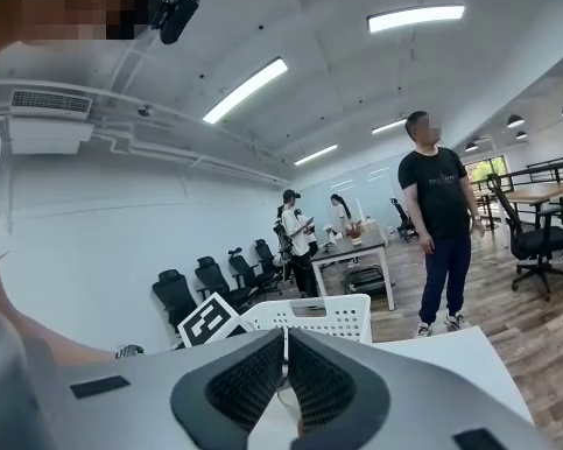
Q: Please compare the surface at x=372, y=86 and the person at x=437, y=230 and say which is nearer to the camera.
A: the person at x=437, y=230
